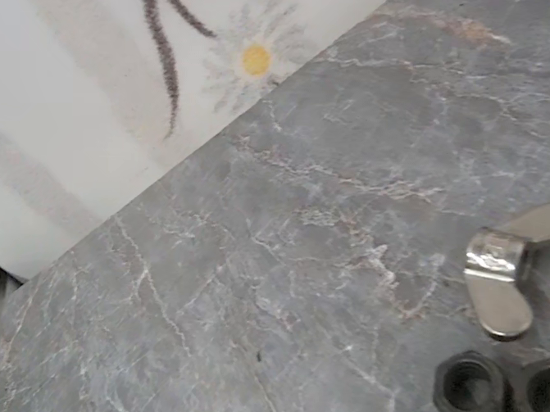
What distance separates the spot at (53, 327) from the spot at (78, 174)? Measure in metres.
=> ~0.11 m
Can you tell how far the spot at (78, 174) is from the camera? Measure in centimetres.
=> ~38 cm
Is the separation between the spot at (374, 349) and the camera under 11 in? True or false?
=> true
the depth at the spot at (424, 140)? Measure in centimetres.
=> ~26 cm
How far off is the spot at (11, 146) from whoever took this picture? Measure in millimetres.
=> ~361 mm
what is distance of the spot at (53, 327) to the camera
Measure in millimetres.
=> ~320 mm
